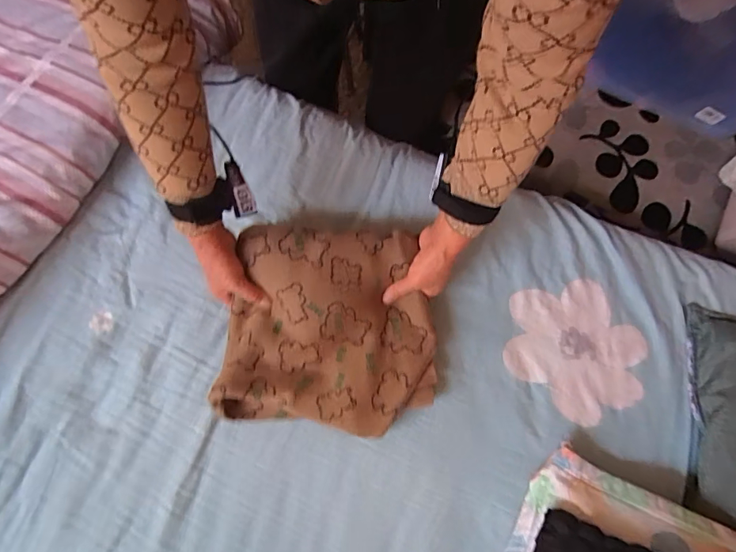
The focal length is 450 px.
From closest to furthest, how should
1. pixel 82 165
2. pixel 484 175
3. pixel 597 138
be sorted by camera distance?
1. pixel 484 175
2. pixel 82 165
3. pixel 597 138

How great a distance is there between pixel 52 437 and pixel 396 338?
1.589ft

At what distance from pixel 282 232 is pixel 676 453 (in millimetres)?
598

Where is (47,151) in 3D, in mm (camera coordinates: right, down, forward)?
(-442, -172, 621)

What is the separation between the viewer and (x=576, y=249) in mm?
680

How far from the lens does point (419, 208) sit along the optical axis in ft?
2.259

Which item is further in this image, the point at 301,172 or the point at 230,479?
the point at 301,172

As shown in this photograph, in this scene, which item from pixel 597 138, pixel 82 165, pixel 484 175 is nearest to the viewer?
pixel 484 175

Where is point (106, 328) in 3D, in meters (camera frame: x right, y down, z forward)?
(-0.375, 0.075, 0.645)

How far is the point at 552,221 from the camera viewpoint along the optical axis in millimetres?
704

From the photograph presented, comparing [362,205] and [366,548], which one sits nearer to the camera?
[366,548]

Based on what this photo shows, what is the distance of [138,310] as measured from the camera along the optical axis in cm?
65.5

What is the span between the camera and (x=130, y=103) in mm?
430

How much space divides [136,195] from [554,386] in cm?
68.0

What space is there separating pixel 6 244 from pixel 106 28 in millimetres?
397

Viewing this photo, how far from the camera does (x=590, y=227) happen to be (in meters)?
0.694

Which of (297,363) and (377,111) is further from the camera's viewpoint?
(377,111)

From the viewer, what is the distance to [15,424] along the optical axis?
1.991 feet

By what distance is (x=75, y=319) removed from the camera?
645 mm

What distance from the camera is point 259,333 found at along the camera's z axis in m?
0.597

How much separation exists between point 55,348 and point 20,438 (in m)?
0.124

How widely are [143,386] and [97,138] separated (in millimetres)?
364

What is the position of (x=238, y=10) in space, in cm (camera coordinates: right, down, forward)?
(-22.8, -46.8, 79.4)
